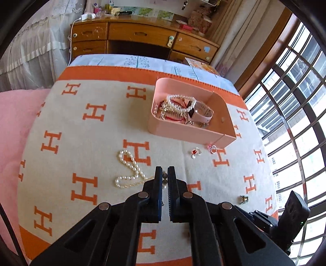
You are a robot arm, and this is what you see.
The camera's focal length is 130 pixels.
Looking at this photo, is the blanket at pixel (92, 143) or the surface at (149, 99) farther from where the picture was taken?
surface at (149, 99)
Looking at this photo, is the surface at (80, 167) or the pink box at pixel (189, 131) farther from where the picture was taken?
pink box at pixel (189, 131)
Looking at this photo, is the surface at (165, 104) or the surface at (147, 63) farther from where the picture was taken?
surface at (147, 63)
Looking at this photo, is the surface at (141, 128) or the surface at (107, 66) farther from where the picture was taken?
surface at (107, 66)
